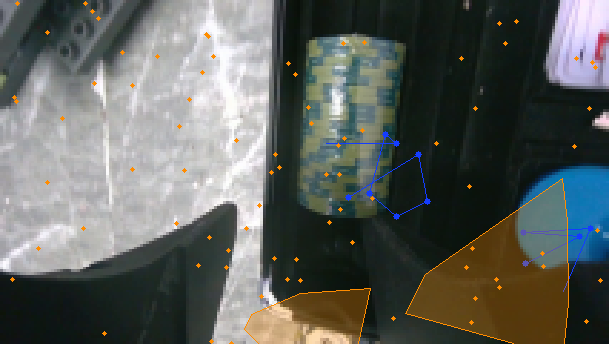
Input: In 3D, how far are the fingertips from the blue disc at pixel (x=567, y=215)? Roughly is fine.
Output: That's about 12 centimeters.
